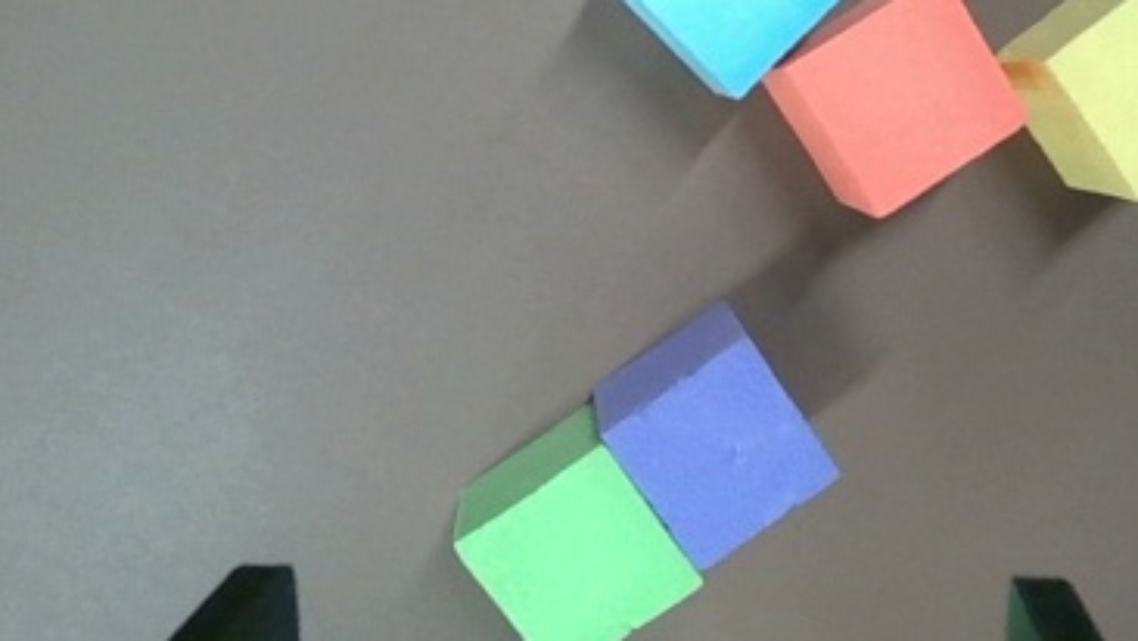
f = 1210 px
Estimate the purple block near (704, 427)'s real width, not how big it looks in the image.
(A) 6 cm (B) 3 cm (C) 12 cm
(A)
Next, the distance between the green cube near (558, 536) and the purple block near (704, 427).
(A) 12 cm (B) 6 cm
(B)
